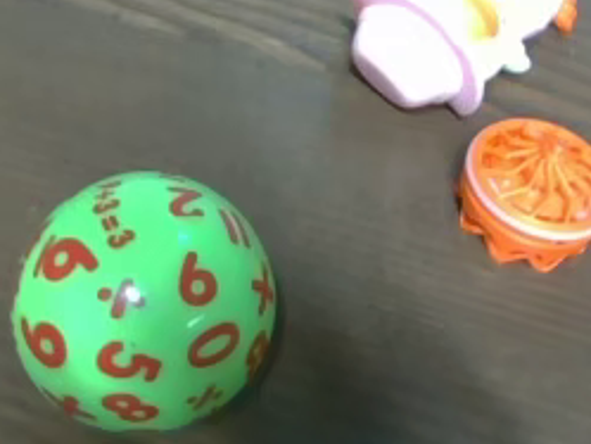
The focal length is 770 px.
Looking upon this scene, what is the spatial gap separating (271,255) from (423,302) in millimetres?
52

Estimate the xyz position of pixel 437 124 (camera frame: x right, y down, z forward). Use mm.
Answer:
(56, -39, 301)

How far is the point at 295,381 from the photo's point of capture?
0.232 m

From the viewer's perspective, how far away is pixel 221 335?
180mm

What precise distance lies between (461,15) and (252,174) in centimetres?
9.4

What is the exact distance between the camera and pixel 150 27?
312mm

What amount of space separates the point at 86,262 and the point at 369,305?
106 mm

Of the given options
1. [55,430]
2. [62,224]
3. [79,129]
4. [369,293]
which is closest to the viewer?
[62,224]

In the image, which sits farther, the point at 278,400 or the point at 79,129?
the point at 79,129

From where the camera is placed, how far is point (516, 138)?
26.9cm

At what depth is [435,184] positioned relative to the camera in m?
0.283

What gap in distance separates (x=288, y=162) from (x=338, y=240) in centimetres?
3.7

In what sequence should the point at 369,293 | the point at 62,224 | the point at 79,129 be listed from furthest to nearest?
the point at 79,129 > the point at 369,293 > the point at 62,224

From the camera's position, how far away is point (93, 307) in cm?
17.1

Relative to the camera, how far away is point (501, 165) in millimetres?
260

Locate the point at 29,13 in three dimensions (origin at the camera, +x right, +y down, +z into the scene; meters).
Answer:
(-0.108, -0.085, 0.308)

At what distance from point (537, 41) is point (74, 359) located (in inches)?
10.01

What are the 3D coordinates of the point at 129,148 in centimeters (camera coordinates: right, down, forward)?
(-5.9, -2.7, 27.4)

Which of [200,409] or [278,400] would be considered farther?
[278,400]

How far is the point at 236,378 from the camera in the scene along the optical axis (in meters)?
0.190

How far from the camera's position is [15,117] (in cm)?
27.6

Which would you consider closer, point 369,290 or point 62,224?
point 62,224

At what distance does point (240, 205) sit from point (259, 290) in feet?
0.261
